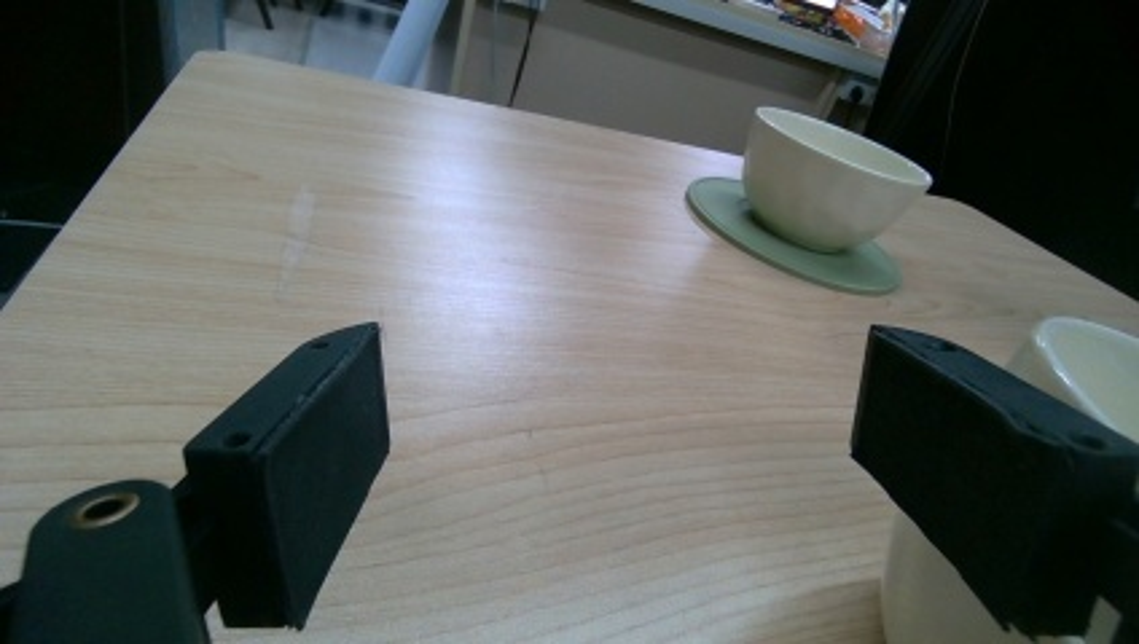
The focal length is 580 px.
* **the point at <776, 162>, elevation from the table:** 5 centimeters.
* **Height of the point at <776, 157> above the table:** 6 centimeters.
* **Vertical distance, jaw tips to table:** 7 centimeters.
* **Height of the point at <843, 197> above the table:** 5 centimeters.
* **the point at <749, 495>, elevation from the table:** 0 centimeters.
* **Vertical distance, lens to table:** 13 centimeters.
